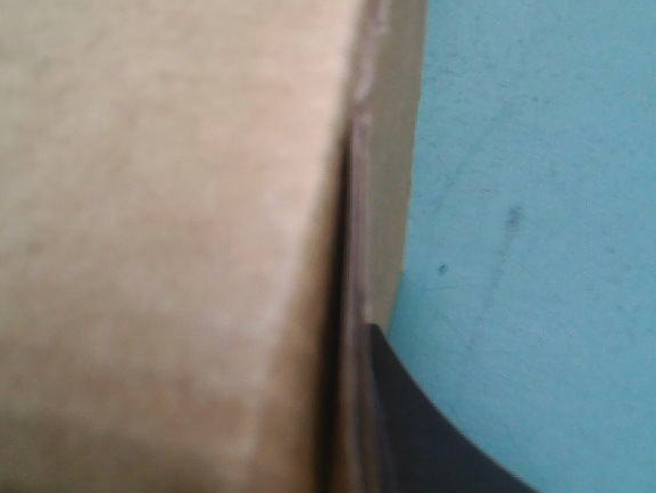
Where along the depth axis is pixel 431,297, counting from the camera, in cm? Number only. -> 23.4
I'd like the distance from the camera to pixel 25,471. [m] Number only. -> 0.100
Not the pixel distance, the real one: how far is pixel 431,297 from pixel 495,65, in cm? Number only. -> 11.3
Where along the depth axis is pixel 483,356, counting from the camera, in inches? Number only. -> 8.8
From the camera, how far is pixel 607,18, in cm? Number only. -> 25.7
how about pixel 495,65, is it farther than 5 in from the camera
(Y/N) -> Y.
